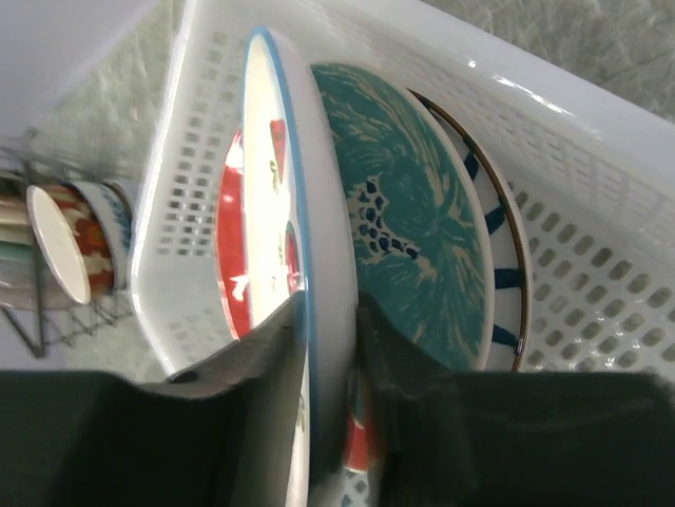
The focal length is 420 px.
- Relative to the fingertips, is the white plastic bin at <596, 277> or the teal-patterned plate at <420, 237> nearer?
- the teal-patterned plate
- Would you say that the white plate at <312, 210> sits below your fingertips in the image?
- no
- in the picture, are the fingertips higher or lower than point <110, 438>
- higher
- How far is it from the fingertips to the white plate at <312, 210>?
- 4 cm
